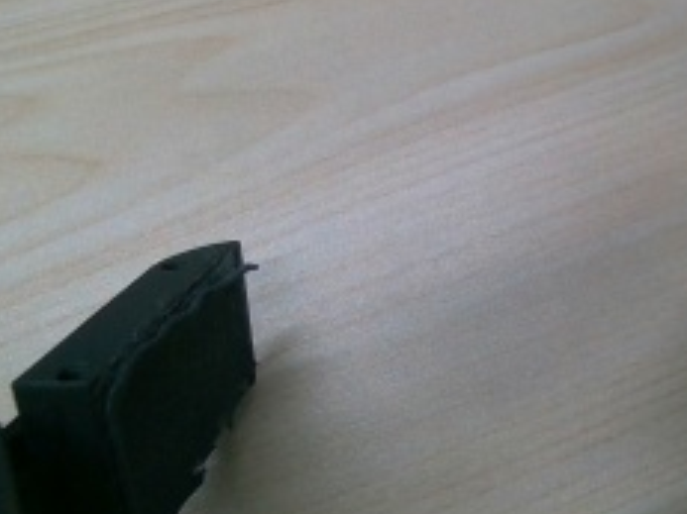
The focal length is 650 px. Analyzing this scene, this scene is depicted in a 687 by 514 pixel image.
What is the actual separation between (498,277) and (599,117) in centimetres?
4.1

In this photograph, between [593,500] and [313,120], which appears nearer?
[593,500]

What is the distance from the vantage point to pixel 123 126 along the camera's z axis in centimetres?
13.6

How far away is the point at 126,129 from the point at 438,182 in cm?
6.2

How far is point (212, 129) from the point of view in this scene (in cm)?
13.2

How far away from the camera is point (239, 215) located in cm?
12.1

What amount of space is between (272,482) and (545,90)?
8.8 centimetres

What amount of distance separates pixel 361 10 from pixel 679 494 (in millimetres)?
114

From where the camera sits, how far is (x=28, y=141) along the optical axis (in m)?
0.137

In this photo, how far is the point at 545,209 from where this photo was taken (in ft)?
0.368

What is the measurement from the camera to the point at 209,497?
9.9cm

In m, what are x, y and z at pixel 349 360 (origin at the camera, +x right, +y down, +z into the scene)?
(0.001, 0.017, 0.105)

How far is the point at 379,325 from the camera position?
107 millimetres

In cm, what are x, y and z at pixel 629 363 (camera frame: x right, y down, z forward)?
(4.5, 1.7, 9.7)

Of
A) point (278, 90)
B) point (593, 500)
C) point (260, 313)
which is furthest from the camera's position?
point (278, 90)

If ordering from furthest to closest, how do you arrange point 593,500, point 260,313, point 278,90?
1. point 278,90
2. point 260,313
3. point 593,500

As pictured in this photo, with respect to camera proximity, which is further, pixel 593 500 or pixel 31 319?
pixel 31 319

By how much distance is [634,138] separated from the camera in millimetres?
117

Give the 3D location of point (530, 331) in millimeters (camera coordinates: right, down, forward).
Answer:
(31, 12, 102)

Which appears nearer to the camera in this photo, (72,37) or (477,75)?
(477,75)

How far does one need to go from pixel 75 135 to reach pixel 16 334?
0.041m

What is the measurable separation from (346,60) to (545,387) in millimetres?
79

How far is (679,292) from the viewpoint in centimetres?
10.1
